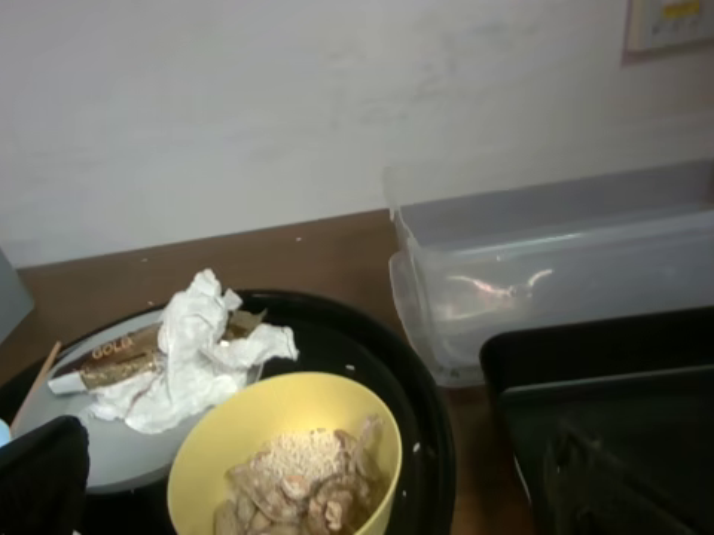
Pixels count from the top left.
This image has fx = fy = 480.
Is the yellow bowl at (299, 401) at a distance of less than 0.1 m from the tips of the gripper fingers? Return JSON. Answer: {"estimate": false}
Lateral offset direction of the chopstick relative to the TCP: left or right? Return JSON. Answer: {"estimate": "left"}
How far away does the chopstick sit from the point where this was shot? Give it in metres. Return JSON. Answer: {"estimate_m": 0.401}
